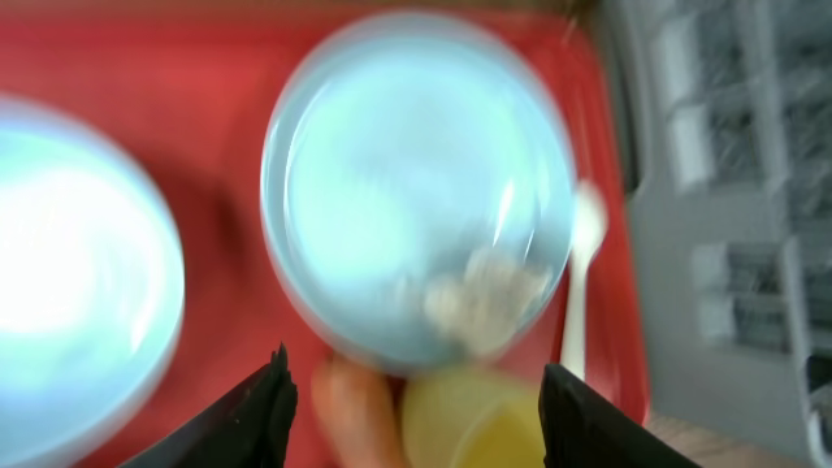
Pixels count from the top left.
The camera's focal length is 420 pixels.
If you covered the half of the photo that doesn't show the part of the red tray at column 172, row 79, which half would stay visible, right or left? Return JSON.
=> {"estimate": "left"}
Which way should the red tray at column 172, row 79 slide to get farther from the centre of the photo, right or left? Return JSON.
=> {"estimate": "left"}
